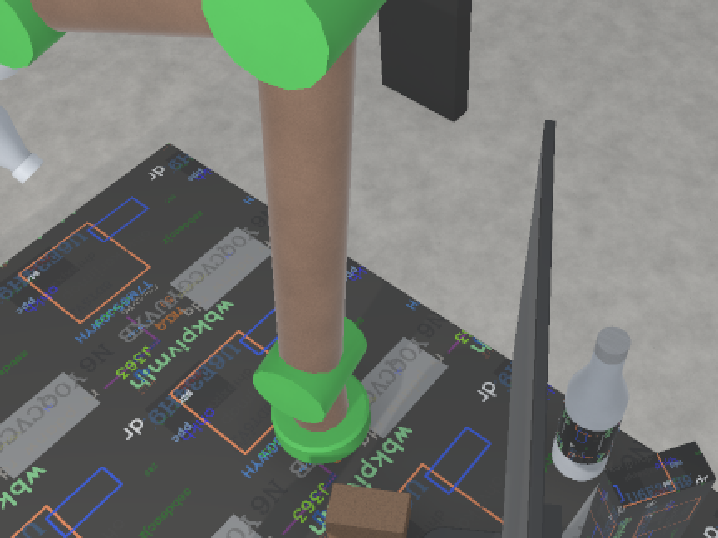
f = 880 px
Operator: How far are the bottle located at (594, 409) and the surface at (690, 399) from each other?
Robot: 107.7 centimetres
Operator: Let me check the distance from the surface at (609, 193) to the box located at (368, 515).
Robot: 147.3 centimetres
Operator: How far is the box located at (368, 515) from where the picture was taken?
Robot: 88.2 centimetres
